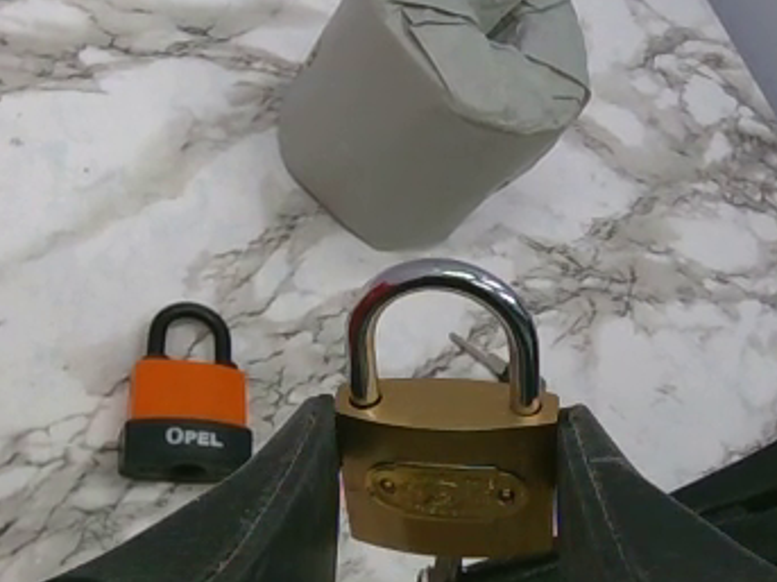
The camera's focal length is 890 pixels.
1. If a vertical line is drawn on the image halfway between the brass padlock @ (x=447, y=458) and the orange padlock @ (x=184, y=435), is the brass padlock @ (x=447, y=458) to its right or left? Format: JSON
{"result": "right"}
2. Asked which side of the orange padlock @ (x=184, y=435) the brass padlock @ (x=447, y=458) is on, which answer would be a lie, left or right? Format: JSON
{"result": "left"}
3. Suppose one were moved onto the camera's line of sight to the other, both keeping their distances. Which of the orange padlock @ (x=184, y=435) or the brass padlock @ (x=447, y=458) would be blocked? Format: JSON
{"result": "the orange padlock"}
